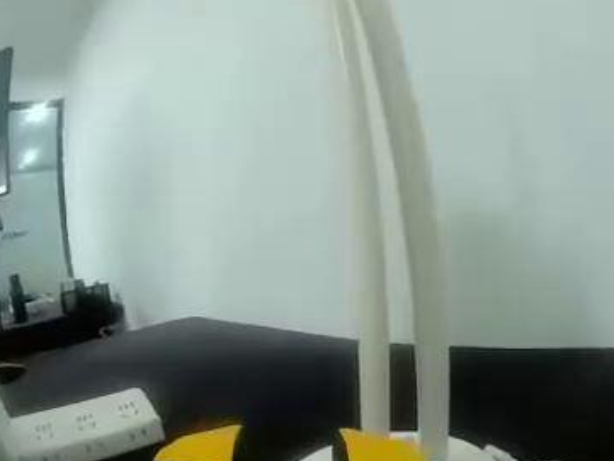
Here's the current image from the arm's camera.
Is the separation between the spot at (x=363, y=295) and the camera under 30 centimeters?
Yes
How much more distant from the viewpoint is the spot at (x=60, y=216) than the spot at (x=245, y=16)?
~171.4 centimeters
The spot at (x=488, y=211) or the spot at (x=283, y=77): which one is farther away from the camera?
The spot at (x=283, y=77)
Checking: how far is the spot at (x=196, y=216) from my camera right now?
~87.5 centimeters
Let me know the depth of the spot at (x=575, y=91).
~30.1 centimeters
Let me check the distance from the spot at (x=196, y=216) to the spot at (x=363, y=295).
~77.8 centimeters
